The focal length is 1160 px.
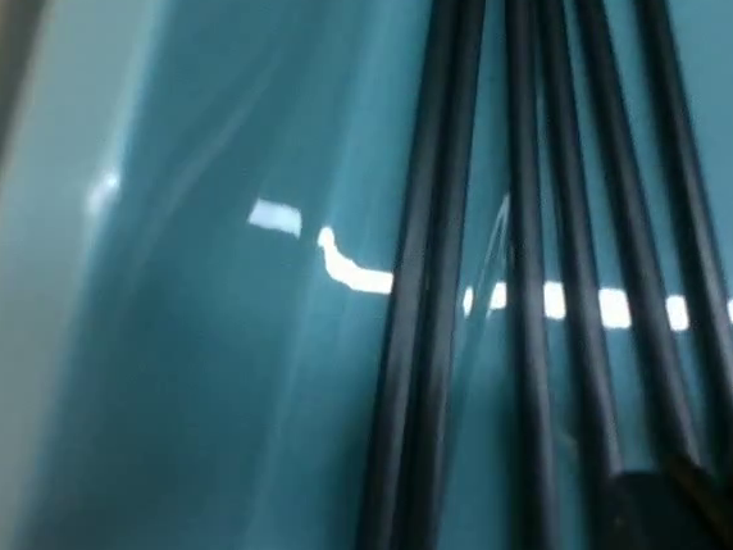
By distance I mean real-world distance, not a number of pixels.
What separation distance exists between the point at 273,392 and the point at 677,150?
0.091 m

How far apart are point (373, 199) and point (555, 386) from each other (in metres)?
0.051

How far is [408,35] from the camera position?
0.772 feet

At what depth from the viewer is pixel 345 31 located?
22.1cm

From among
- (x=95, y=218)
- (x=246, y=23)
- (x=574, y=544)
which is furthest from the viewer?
(x=574, y=544)

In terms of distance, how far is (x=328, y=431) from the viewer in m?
0.229

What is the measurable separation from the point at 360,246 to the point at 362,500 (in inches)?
1.96

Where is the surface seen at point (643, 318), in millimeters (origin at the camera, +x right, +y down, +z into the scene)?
(52, 8, 221)

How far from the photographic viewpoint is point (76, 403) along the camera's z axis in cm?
14.2

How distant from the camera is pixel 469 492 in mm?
225

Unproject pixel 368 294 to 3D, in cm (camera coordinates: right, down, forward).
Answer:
(0.0, 0.4, 23.1)

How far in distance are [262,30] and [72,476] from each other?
0.075 meters

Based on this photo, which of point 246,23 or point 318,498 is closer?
point 246,23

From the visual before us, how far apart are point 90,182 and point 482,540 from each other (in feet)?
0.388

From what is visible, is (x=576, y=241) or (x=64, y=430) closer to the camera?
(x=64, y=430)

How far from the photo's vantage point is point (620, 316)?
22.4cm

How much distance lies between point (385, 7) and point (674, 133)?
62mm

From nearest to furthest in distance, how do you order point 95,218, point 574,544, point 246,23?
point 95,218 < point 246,23 < point 574,544

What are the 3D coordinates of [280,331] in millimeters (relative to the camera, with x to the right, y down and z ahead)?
(-16, 11, 220)

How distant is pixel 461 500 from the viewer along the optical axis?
0.737ft

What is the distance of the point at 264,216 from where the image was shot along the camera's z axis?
0.199 metres

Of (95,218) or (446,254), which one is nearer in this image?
(95,218)

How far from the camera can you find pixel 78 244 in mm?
139
